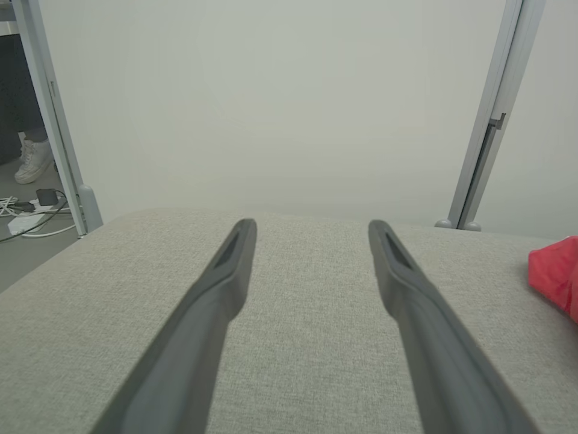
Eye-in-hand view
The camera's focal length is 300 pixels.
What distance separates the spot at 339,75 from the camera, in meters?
The spot at 339,75 sits about 0.607 meters away.
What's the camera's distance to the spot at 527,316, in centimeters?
About 25.6 centimeters from the camera.
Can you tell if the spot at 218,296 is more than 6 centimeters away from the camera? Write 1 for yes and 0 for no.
1
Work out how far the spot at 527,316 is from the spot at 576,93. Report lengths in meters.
0.568 meters
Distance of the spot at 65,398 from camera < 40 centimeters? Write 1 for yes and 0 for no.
1
